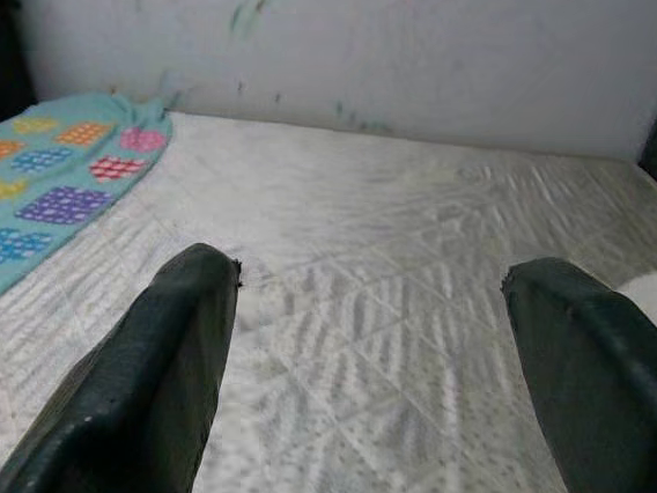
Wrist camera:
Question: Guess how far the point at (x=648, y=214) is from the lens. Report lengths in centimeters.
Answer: 99.2 centimeters.

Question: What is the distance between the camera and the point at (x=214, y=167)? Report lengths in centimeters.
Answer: 104.6 centimeters.

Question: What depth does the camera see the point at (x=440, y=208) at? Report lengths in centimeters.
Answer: 96.1 centimeters.

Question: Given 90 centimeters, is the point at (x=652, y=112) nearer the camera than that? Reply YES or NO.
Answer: NO.

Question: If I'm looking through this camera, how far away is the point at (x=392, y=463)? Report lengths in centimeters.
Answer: 48.9 centimeters.

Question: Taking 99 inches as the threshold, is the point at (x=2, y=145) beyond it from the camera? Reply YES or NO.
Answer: NO.

